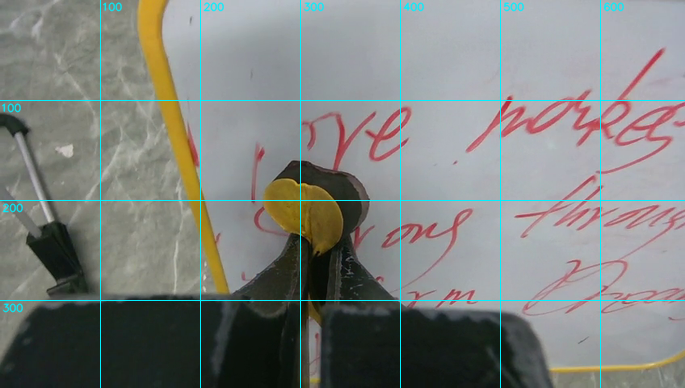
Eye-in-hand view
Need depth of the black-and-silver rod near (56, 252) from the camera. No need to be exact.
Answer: 23 centimeters
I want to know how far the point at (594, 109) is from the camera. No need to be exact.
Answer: 13 centimeters
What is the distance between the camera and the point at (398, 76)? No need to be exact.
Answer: 12 centimeters
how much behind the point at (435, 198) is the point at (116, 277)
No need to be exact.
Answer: 11 centimeters
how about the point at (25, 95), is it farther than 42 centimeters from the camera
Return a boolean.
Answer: false
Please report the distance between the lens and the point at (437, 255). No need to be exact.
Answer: 17 centimeters
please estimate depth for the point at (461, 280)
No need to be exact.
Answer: 18 centimeters
